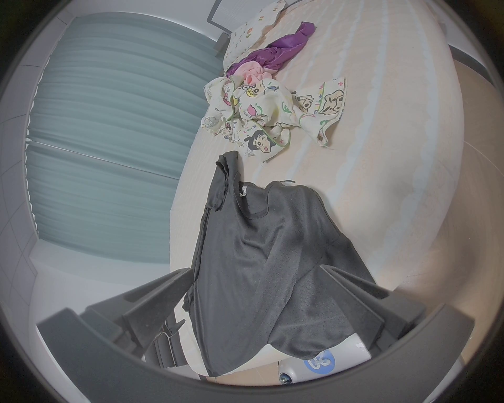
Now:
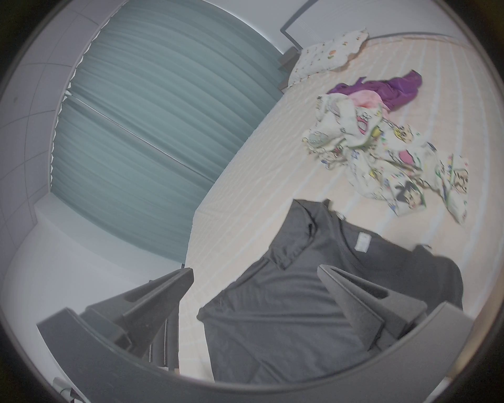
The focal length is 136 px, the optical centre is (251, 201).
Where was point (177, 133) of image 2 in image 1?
[134, 144]
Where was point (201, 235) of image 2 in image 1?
[174, 229]
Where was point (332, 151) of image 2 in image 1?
[226, 127]
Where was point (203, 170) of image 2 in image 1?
[167, 172]
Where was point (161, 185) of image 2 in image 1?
[134, 196]
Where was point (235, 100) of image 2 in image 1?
[180, 98]
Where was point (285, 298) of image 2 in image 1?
[211, 253]
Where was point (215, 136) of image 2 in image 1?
[169, 137]
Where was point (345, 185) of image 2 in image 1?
[238, 152]
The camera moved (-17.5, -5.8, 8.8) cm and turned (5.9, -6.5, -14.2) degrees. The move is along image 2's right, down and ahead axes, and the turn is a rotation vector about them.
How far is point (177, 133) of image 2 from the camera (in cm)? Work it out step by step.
Match in image 1: (134, 144)
Lens distortion: too large to triangulate
Estimated depth ≈ 123.7 cm
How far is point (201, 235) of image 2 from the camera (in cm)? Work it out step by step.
Match in image 1: (174, 229)
Lens distortion: too large to triangulate
Estimated depth ≈ 86.5 cm
